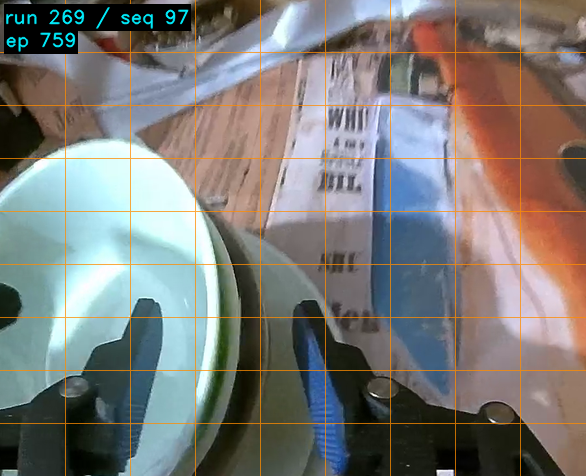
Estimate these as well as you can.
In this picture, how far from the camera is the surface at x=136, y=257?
~15.1 centimeters
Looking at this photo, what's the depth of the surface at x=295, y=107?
~31.4 centimeters
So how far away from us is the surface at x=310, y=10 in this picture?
~35.3 centimeters
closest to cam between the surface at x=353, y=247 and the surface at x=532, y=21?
the surface at x=353, y=247
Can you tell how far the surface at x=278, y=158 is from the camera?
~27.8 centimeters
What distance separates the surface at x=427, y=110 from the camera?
~28.9 centimeters
